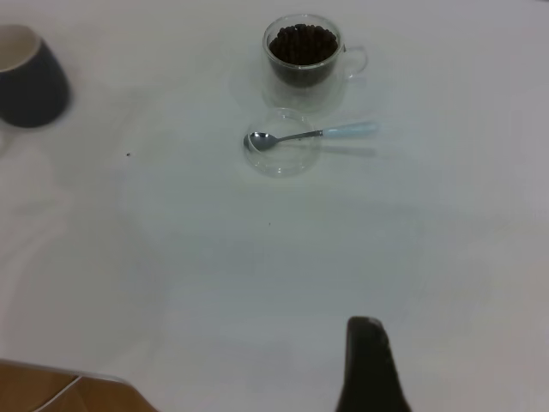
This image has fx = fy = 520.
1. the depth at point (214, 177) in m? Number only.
0.576
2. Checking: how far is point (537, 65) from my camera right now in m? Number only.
0.641
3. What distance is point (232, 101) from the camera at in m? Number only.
0.633
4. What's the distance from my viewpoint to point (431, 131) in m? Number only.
0.594
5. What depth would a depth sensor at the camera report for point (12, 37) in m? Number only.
0.586
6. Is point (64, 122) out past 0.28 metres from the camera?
yes
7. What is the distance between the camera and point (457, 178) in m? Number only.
0.560
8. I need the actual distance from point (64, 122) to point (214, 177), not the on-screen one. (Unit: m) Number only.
0.202
